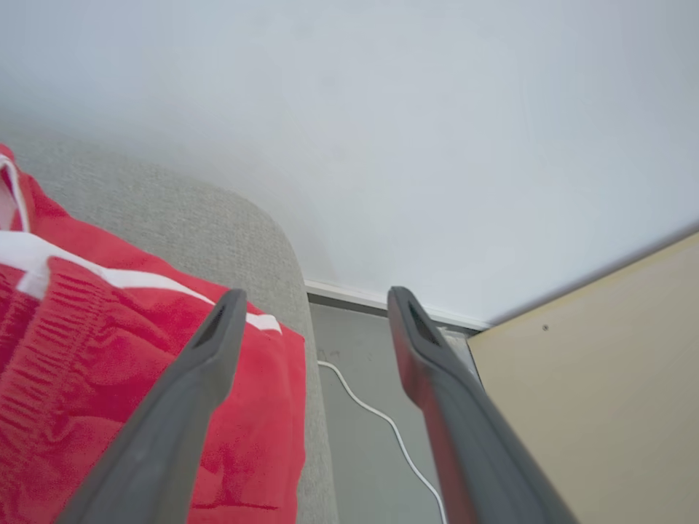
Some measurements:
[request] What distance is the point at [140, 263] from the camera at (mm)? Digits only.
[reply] 190
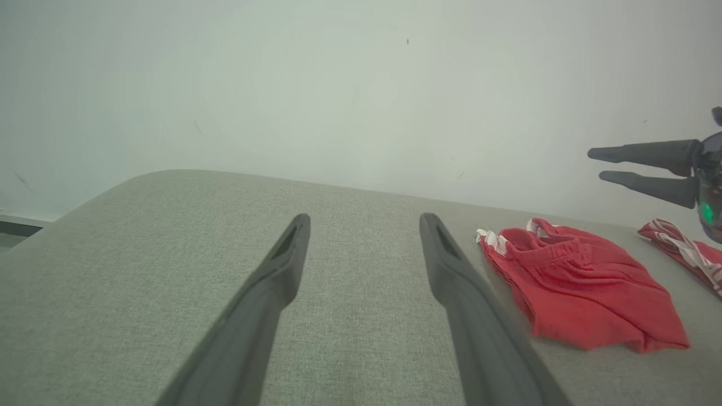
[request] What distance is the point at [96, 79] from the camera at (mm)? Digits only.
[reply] 519
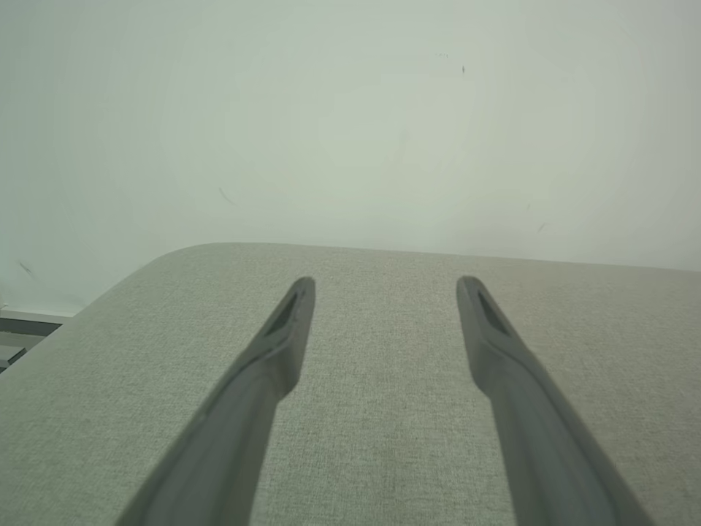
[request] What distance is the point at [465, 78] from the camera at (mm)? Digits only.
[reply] 549
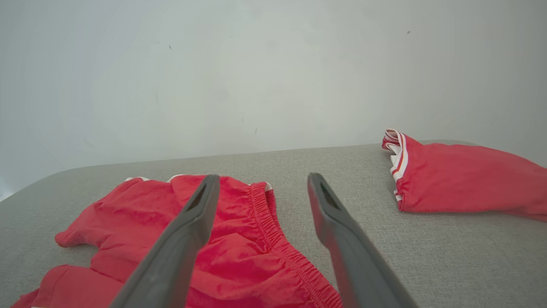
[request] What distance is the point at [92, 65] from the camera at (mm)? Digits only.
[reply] 626
